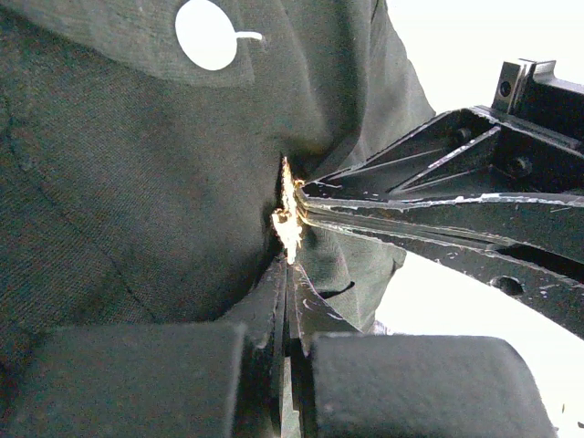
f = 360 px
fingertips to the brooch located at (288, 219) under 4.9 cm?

Yes.

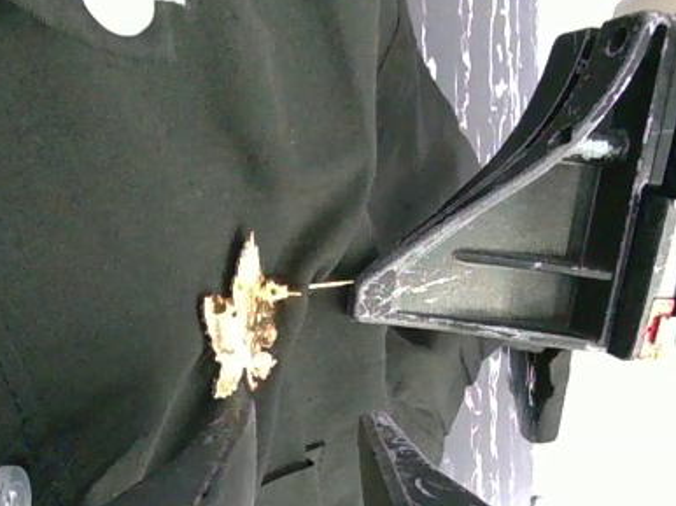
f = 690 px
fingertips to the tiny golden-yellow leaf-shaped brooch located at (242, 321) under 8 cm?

Yes.

